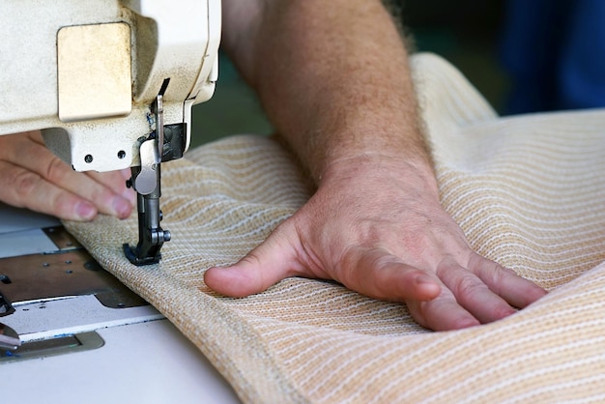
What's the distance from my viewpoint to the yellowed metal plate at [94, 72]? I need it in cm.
90.1 cm

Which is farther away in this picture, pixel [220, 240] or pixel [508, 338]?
Pixel [220, 240]

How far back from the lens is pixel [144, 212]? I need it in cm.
97.8 cm

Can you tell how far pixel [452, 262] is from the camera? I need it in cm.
93.9 cm

